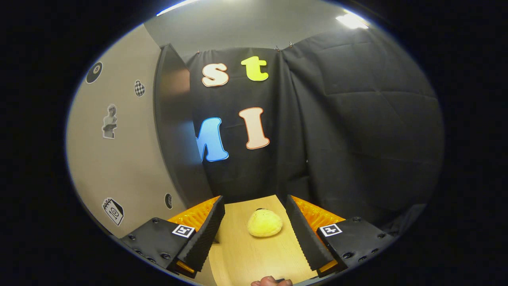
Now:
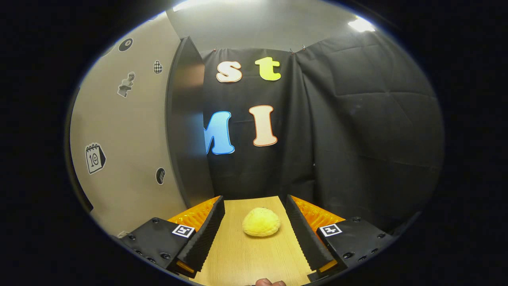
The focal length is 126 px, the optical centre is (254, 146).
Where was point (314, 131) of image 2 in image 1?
[305, 130]
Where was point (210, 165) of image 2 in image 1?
[206, 172]
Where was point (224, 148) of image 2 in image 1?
[217, 154]
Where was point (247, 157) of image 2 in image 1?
[242, 161]
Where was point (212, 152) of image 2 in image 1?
[206, 159]
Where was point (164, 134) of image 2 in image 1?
[162, 158]
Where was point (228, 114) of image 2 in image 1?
[219, 120]
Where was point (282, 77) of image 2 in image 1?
[270, 77]
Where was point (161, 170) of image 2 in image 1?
[167, 194]
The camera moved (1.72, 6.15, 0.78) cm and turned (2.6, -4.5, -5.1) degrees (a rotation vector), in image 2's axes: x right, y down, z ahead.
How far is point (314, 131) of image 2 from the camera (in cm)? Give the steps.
In image 1: (305, 130)
Lens distortion: too large to triangulate
Estimated depth: about 76.7 cm
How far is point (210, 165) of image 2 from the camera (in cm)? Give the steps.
In image 1: (206, 172)
Lens distortion: too large to triangulate
Estimated depth: about 80.8 cm
